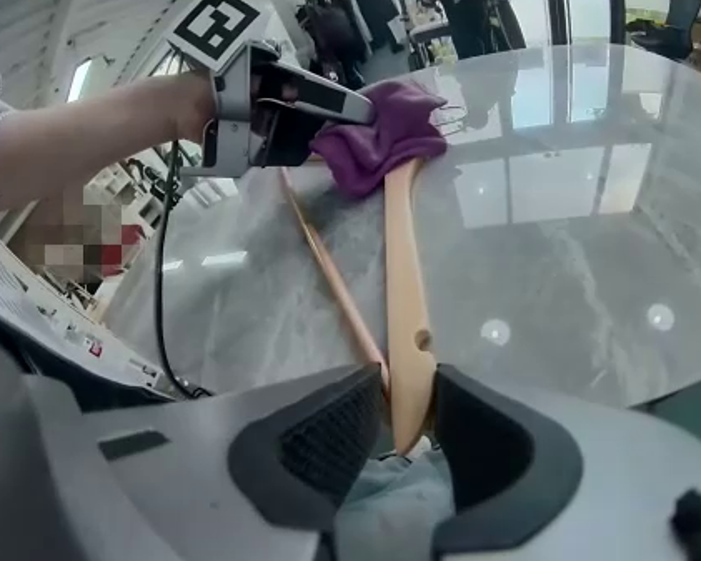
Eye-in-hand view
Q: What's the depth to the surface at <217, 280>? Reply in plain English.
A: Somewhere near 26.6 centimeters.
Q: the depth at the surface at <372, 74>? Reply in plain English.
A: About 242.5 centimeters from the camera.
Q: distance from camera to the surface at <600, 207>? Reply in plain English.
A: The camera is 11.0 centimeters from the surface at <600, 207>.
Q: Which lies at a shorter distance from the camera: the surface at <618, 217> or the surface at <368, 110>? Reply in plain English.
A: The surface at <618, 217>, I think.
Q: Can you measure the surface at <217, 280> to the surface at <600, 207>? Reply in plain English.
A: The distance is about 34.6 centimeters.
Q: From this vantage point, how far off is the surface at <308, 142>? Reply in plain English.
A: Estimated at 23.9 centimeters.
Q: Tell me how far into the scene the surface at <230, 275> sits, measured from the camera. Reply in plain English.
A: Approximately 25.8 centimeters.
